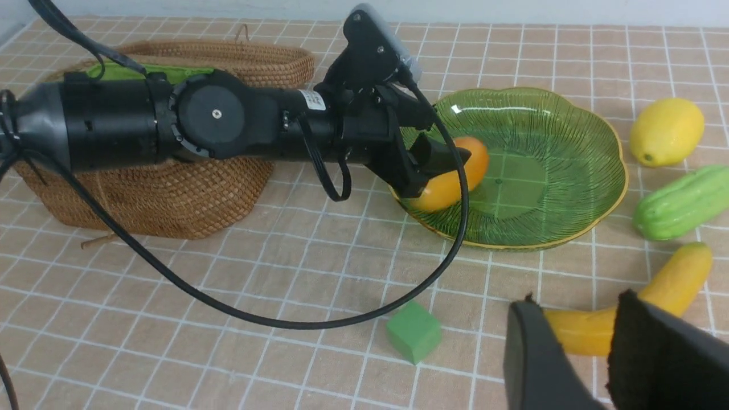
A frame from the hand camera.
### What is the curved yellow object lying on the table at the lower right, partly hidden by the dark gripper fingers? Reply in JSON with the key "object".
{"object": "banana"}

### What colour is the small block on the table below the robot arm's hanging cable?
Green

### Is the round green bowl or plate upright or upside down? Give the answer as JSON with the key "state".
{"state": "upright"}

### Point (495,142) closer than 10 inches to the lens? Return a boolean.
false

### Give me the depth of the banana near (672,284).
17.4 inches

### the depth at point (561,164)?
23.1 inches

